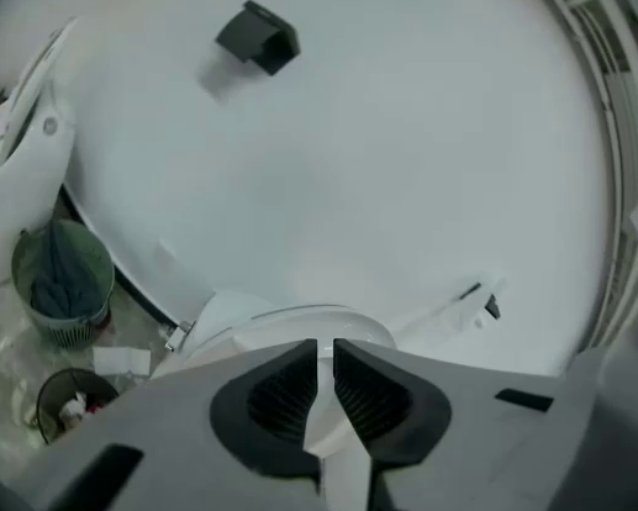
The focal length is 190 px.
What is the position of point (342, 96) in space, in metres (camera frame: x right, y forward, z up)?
(0.058, 0.386, 0.406)

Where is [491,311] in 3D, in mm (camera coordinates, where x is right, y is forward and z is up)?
(676, 559, -228)

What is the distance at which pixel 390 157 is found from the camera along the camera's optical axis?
1.454 feet

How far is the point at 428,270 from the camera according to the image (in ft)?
1.890

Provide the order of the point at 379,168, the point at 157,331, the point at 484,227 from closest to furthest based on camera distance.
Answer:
the point at 379,168 → the point at 484,227 → the point at 157,331

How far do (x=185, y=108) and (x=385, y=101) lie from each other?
1.869ft

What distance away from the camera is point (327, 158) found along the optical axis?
0.453 metres

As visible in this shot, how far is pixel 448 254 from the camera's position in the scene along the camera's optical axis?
1.806 ft

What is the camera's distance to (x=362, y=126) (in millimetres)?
416

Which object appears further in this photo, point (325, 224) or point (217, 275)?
point (217, 275)

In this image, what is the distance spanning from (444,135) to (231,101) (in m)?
0.600

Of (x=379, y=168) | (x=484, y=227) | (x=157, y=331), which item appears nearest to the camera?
(x=379, y=168)

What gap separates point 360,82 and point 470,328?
1.056 metres

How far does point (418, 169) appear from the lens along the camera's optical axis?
45.1 cm

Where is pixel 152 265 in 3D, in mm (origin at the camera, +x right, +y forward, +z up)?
(-658, 600, -46)

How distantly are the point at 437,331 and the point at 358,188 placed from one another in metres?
0.542

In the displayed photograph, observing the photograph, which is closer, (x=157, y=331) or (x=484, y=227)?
(x=484, y=227)

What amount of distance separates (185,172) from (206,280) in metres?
0.371

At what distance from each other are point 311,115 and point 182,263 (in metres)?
0.638

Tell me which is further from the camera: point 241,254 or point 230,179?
point 241,254

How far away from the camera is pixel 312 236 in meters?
0.539

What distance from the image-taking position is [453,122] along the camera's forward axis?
38.8cm

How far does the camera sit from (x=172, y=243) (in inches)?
22.10
